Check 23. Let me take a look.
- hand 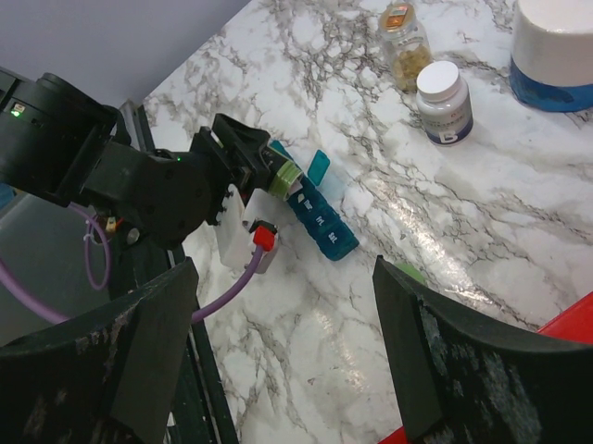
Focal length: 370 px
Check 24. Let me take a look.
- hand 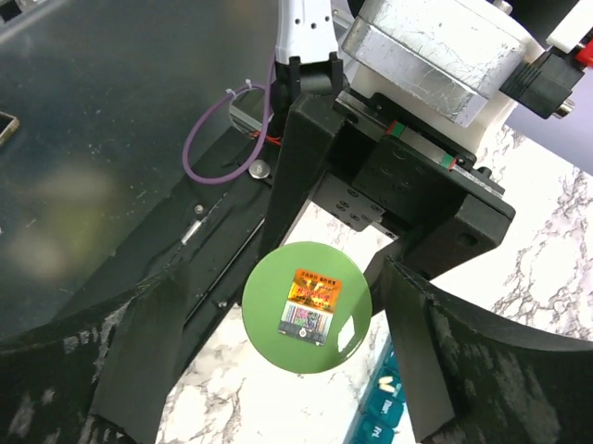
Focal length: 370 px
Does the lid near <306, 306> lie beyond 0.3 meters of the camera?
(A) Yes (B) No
(B)
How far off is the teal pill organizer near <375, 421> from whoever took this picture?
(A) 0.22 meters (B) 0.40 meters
(B)
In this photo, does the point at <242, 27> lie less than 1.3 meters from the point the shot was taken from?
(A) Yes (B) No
(A)
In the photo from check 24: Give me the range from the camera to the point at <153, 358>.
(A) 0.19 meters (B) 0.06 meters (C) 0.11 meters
(C)
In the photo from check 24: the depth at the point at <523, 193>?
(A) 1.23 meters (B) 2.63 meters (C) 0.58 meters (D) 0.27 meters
(C)
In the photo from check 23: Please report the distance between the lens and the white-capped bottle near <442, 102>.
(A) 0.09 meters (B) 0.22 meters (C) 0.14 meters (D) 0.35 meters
(D)
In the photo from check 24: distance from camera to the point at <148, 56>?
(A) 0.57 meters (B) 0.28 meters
(A)
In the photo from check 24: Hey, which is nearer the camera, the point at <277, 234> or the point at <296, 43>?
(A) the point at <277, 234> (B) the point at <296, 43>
(A)
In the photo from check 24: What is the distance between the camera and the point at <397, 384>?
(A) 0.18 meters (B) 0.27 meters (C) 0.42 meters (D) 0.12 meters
(C)
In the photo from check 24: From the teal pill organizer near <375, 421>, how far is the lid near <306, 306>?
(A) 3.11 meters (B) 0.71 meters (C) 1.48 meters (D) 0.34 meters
(D)
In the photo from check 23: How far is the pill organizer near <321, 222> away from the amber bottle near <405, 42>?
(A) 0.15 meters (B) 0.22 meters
(B)
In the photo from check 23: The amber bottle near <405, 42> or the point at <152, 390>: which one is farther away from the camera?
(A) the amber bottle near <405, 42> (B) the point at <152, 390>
(A)
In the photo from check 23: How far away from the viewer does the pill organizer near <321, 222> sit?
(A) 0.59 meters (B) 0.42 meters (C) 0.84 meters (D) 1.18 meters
(B)
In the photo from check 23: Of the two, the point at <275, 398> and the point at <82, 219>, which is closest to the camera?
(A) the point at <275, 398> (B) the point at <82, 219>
(A)
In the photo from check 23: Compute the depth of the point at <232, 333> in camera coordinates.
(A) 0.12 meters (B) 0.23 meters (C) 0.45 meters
(C)
